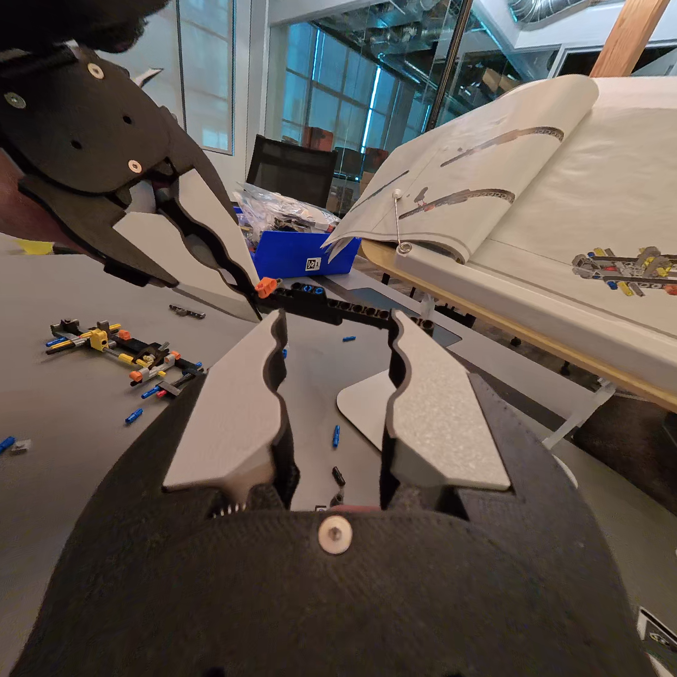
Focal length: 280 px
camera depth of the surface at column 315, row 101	4.776 m
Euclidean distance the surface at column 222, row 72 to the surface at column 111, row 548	5.818 m
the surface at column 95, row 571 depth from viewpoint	0.048 m
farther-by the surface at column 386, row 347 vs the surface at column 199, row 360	0.116 m
